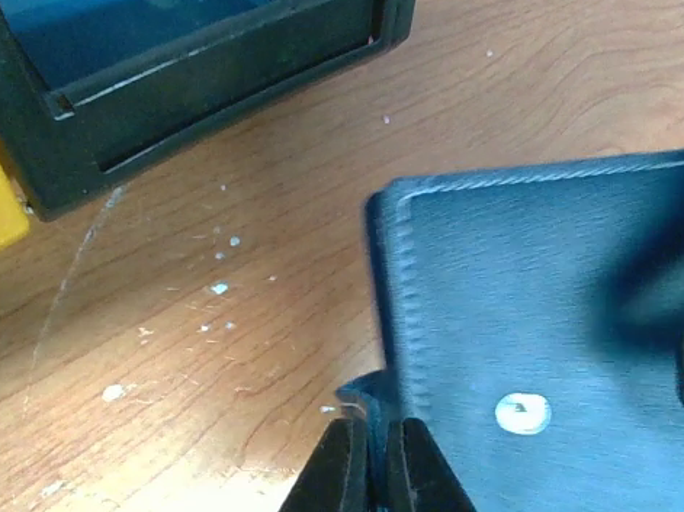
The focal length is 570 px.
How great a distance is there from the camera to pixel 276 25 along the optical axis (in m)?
0.143

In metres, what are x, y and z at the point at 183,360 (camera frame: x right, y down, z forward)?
(-0.046, 0.031, 0.169)

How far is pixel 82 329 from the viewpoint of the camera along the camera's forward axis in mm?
158

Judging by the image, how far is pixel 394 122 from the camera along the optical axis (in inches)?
8.31

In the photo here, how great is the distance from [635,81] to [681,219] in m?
0.196

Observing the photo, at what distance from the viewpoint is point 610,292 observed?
116 millimetres

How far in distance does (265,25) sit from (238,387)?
0.105m

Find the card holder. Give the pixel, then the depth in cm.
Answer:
(545, 332), 11.4 cm

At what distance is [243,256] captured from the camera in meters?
0.180

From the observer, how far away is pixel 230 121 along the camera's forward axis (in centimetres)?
14.8

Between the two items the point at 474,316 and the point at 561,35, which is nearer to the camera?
the point at 474,316

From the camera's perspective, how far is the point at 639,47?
0.941 ft

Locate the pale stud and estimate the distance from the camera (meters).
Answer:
(523,414), 0.112 meters

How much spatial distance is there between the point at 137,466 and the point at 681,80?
0.323 m

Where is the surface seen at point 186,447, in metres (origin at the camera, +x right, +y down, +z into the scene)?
(-0.045, 0.056, 0.168)

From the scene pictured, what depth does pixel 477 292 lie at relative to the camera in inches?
4.37

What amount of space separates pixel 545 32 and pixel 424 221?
190 millimetres

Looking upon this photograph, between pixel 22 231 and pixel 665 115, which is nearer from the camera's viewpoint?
pixel 22 231

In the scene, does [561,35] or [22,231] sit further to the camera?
[561,35]
